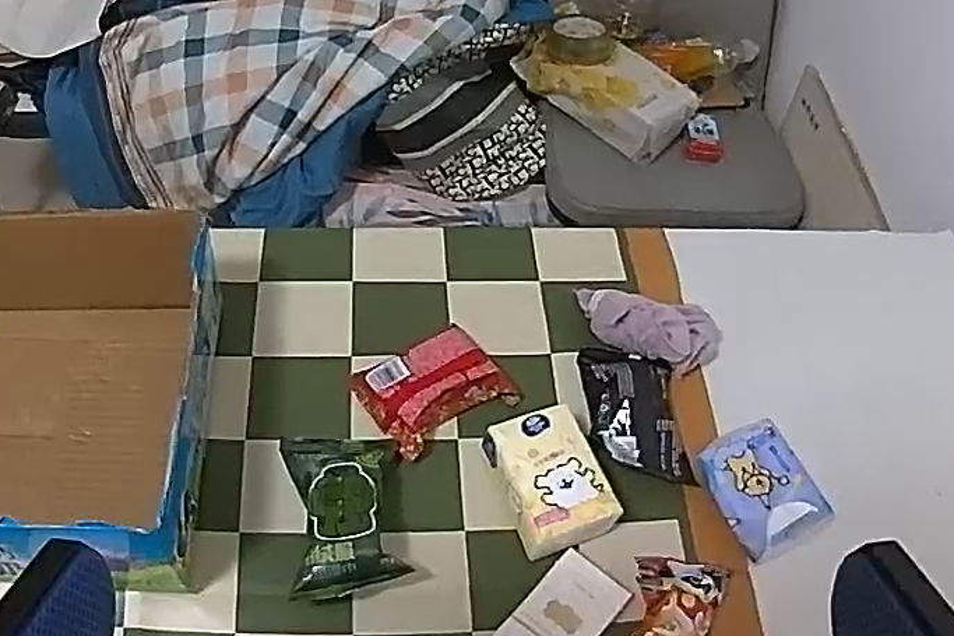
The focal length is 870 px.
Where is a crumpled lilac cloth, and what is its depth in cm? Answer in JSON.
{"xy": [655, 324], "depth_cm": 65.9}
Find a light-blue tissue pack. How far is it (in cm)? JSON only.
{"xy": [767, 485], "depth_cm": 60.2}
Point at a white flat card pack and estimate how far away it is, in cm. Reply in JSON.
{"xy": [553, 625], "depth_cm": 54.5}
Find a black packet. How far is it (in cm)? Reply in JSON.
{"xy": [630, 415], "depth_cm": 63.3}
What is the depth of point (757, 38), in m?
1.350
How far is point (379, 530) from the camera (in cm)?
58.3
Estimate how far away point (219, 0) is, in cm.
117.9
